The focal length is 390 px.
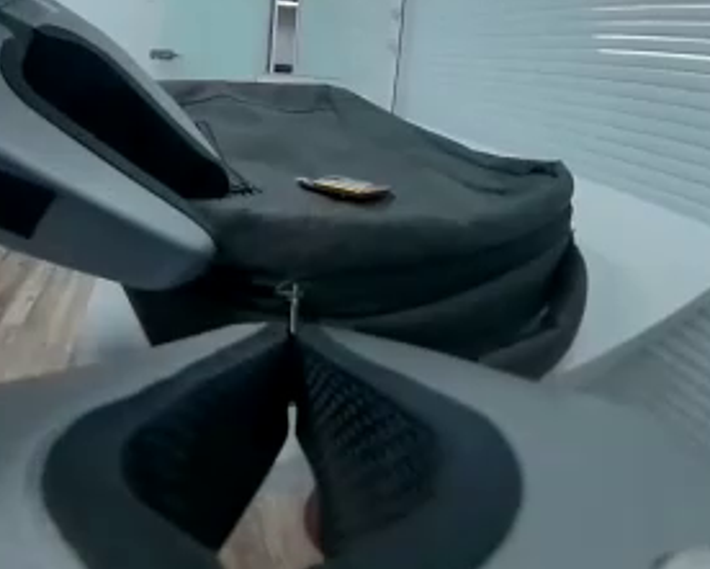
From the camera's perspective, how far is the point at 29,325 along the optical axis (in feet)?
4.340

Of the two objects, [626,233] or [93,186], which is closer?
[93,186]

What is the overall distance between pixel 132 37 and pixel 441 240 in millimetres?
3161

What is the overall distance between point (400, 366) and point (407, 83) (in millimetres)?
1050

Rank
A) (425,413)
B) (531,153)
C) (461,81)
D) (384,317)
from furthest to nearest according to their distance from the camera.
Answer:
(461,81) → (531,153) → (384,317) → (425,413)

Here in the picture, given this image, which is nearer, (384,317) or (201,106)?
(384,317)

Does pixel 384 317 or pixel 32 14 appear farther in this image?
pixel 384 317

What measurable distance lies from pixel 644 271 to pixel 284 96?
0.439m

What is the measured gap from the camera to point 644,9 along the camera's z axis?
0.398 metres

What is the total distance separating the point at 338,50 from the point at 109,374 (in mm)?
1608

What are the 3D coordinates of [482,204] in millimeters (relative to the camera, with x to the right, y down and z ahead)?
(92, -53, 276)

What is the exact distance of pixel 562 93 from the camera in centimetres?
57.2

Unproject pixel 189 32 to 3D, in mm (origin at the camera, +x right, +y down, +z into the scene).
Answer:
(-1258, -1845, 2312)

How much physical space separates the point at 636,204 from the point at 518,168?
282mm

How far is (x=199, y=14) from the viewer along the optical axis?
226.4 centimetres

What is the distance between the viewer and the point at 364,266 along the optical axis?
15.0 centimetres

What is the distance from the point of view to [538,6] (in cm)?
54.9

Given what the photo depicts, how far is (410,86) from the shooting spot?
96.1cm

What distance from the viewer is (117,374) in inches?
2.99

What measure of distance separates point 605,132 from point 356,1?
1.090m

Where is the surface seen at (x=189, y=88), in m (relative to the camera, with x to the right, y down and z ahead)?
(-0.193, -0.218, 0.381)

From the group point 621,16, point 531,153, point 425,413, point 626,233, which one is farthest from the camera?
point 531,153

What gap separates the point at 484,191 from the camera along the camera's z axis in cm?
29.8
